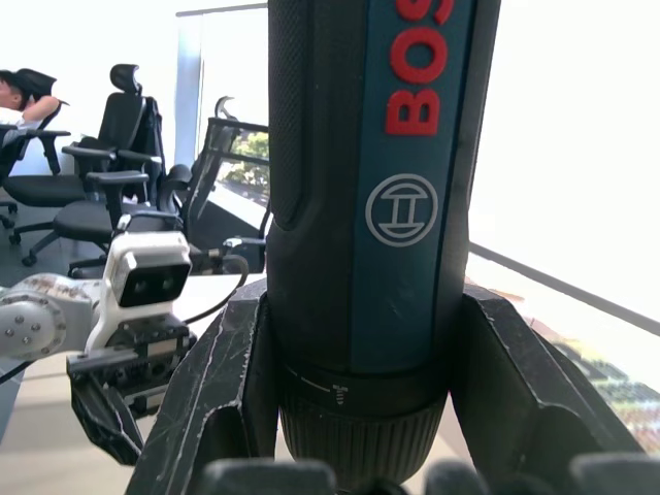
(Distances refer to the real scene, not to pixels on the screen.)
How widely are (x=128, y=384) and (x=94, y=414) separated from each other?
0.03 m

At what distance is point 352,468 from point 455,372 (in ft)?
0.09

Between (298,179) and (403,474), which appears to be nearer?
(298,179)

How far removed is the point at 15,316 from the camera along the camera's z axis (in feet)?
0.95

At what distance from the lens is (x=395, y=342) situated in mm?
71

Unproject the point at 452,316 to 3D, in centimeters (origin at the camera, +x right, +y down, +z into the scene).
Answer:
(2.3, 1.4, 7.6)

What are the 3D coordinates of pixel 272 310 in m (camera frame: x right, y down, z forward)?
(-0.011, 0.013, 0.077)

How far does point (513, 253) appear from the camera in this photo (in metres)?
0.95

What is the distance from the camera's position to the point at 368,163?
0.200ft

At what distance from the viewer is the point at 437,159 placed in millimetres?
63

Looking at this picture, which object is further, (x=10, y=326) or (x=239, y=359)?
(x=10, y=326)

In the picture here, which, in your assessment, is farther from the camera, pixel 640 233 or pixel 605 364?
pixel 640 233

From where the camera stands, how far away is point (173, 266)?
0.893 feet

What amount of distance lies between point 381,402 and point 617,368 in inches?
26.41

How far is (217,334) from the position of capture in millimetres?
69

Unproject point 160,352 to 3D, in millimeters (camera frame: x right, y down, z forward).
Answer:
(-121, 77, 284)

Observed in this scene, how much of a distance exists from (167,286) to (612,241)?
33.89 inches

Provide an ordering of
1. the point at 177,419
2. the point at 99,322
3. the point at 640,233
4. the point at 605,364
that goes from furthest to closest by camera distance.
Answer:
the point at 640,233 → the point at 605,364 → the point at 99,322 → the point at 177,419

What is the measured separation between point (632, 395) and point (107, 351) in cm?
61.4

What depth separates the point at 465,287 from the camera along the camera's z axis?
0.274ft

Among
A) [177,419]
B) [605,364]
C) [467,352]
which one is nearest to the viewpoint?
[177,419]

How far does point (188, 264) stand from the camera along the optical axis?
0.908ft

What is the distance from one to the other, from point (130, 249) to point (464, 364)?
0.24 meters
